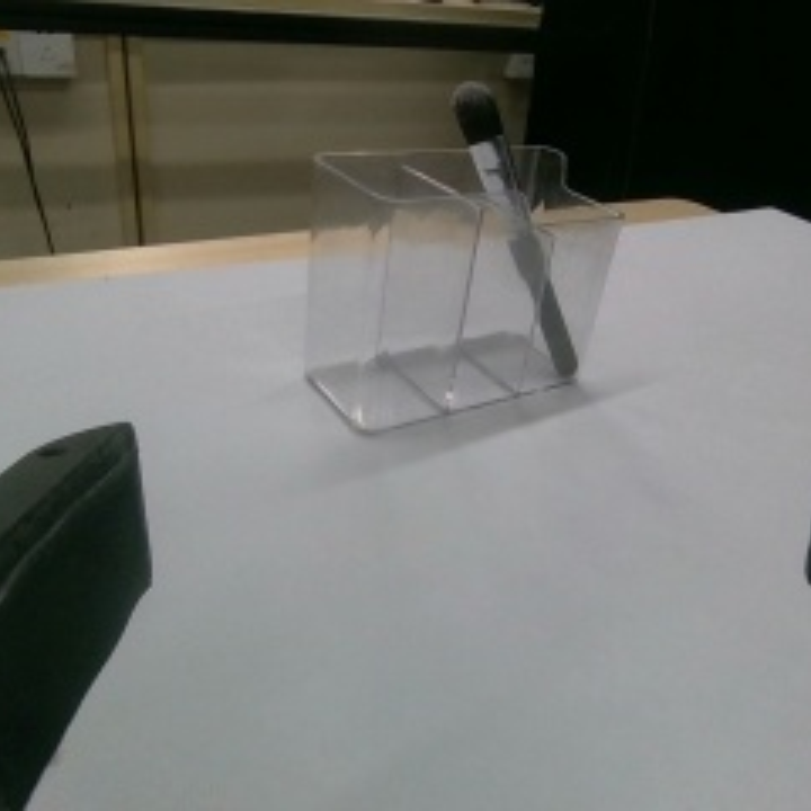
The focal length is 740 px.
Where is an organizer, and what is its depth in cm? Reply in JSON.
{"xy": [454, 278], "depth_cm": 28.5}
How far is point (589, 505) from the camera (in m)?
0.284
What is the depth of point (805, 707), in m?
0.214
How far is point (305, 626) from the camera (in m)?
0.219
